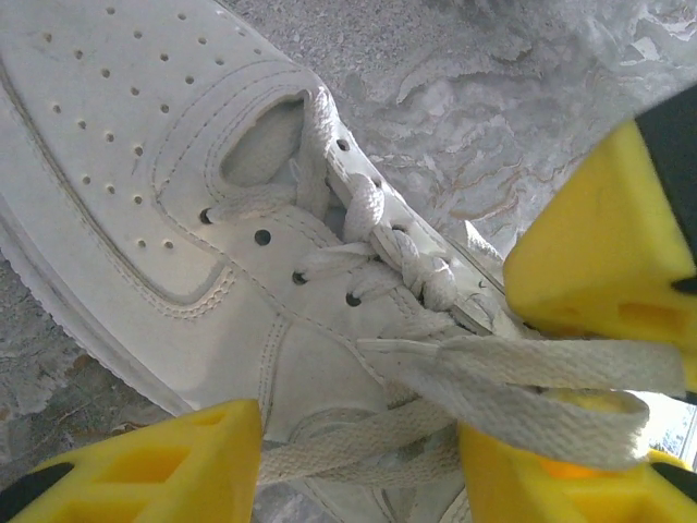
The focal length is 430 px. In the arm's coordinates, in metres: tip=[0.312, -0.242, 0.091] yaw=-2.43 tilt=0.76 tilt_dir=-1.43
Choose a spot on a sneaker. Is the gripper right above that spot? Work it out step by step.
Sneaker: at (199, 220)
Spot straight below the gripper: (359, 423)
Gap right in the image: about -0.034 m
Gap up in the image: about 0.045 m
Image right, in the arm's axes = (cos(yaw), sin(yaw)) = (cos(-2.43), sin(-2.43)) = (-0.757, -0.653)
Image up, in the arm's axes = (-sin(yaw), cos(yaw)) = (0.653, -0.757)
Move = gap right * image right + gap up * image up = -0.034 * (-0.757, -0.653) + 0.045 * (0.653, -0.757) = (0.055, -0.012) m
New position = tip + move = (0.312, -0.242) + (0.055, -0.012) = (0.367, -0.254) m
Length of the move = sqrt(0.055^2 + (-0.012)^2) = 0.056 m
Lined up (within 0.02 m)? 0.056 >= 0.02, so no
